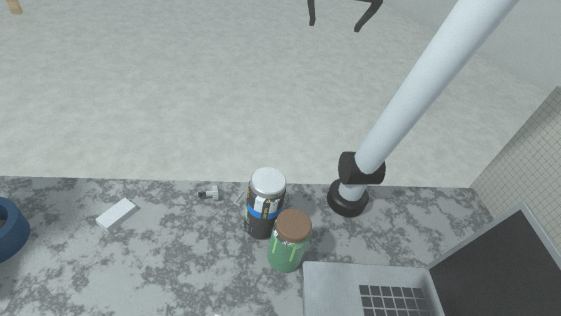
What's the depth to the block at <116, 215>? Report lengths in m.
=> Around 0.557 m
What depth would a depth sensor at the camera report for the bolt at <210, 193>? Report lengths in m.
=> Around 0.617 m
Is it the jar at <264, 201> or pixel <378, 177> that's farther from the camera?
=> Pixel <378, 177>
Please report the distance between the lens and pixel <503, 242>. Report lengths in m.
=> Around 0.450 m
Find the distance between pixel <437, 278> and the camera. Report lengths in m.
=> Around 0.542 m
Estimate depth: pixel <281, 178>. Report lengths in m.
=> Around 0.514 m
